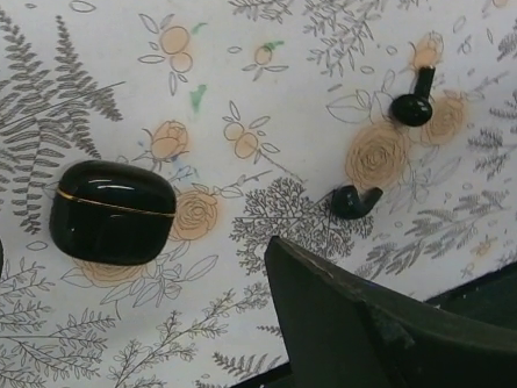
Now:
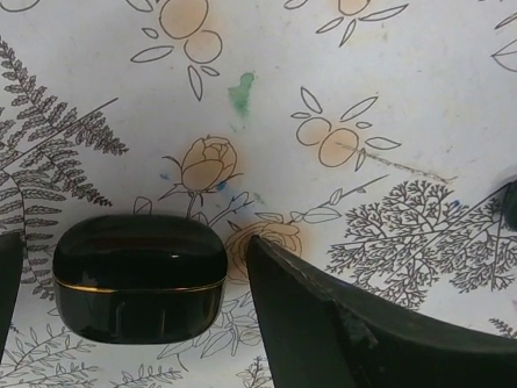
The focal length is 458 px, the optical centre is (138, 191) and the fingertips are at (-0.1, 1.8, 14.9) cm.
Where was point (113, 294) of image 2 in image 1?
[106, 208]
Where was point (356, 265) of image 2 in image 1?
[248, 236]
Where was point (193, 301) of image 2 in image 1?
[161, 225]
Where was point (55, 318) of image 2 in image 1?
[30, 253]
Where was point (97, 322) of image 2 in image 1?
[81, 236]
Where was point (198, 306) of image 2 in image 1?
[162, 232]
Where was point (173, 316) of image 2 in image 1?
[140, 240]
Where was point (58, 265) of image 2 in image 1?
[65, 184]
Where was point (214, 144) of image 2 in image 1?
[175, 127]
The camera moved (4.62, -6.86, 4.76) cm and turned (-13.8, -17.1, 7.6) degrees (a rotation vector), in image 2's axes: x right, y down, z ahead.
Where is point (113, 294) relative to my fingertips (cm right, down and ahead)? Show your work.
Match in image 1: (106, 208)
Lens distortion: small
With the camera's turn undone = (106, 208) rotated by (13.8, 17.1, -7.6) degrees = (241, 90)
Disparity in y = 90 − 294 = -204 px
Pixels from centre = 90 − 191 = -101 px
Depth = (focal length × move down − pixels from centre × move ahead) ÷ disparity = (458 × (-6.86) − (-101) × 4.76) ÷ (-204) = (-3141.88 − (-480.76)) ÷ (-204) = -2661.12 ÷ (-204) = 13.0 cm
Right of the camera = (x − centre x) × depth ÷ focal length = (113 − 138) × 13.0 ÷ 458 = -0.7 cm
Down from the camera = (y − centre y) × depth ÷ focal length = (294 − 191) × 13.0 ÷ 458 = 2.9 cm
From the fingertips = (right, down, depth) − fingertips = (-0.7, 2.9, 13.0) − (-0.1, 1.8, 14.9) = (-0.6, 1.1, -1.9) cm
Would the fingertips close on that exact spot? yes
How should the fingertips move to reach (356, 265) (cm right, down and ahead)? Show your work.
Match in image 1: (248, 236)
Lens distortion: small
With the camera's turn undone = (248, 236) rotated by (13.8, 17.1, -7.6) degrees = (409, 96)
Disparity in y = 96 − 265 = -169 px
Pixels from centre = 96 − 191 = -95 px
Depth = (focal length × move down − pixels from centre × move ahead) ÷ disparity = (458 × (-6.86) − (-95) × 4.76) ÷ (-169) = (-3141.88 − (-452.2)) ÷ (-169) = -2689.68 ÷ (-169) = 15.9 cm
Right of the camera = (x − centre x) × depth ÷ focal length = (356 − 138) × 15.9 ÷ 458 = 7.6 cm
Down from the camera = (y − centre y) × depth ÷ focal length = (265 − 191) × 15.9 ÷ 458 = 2.6 cm
From the fingertips = (right, down, depth) − fingertips = (7.6, 2.6, 15.9) − (-0.1, 1.8, 14.9) = (7.7, 0.8, 1.0) cm
Would the fingertips close on that exact spot? no
